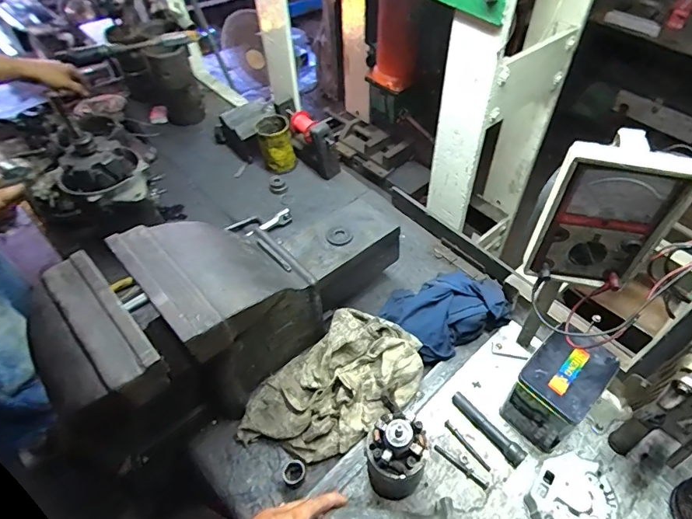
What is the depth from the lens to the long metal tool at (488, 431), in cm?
63.2
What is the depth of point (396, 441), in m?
0.501
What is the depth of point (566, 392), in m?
0.578
